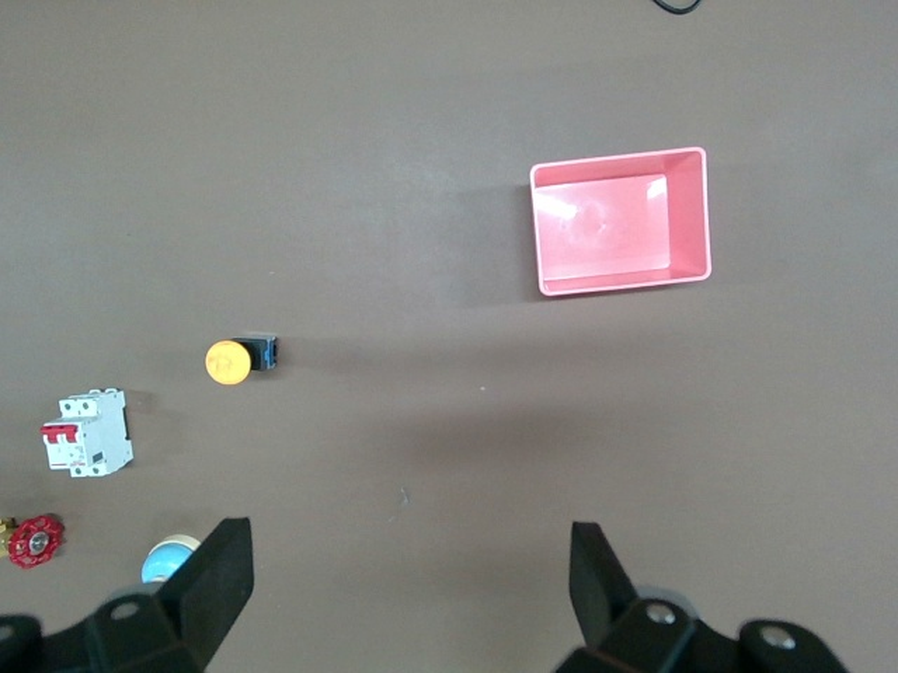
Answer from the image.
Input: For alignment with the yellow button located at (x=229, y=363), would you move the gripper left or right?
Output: left
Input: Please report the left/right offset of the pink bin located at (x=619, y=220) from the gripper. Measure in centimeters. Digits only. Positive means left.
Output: -17.3
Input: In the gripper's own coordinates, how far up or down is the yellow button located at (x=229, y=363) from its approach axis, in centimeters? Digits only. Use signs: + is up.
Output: 0.4
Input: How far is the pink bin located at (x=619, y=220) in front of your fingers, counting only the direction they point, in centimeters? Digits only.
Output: 36.8
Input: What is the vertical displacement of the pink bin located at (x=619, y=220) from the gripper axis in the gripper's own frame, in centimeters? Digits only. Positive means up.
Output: 13.0
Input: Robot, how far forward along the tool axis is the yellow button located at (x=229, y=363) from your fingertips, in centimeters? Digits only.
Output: 30.0
